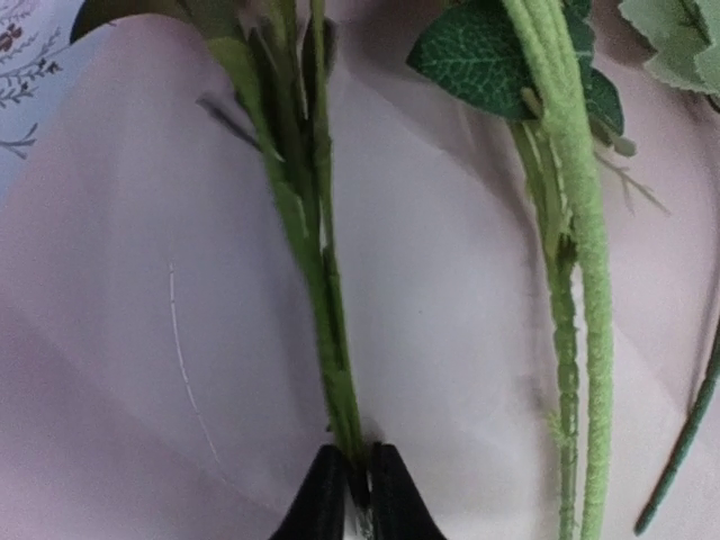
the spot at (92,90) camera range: 3 inches
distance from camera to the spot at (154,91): 4 inches
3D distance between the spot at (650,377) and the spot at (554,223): 3 inches
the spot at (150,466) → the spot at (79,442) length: 1 inch
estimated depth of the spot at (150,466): 3 inches
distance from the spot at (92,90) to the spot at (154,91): 1 inch
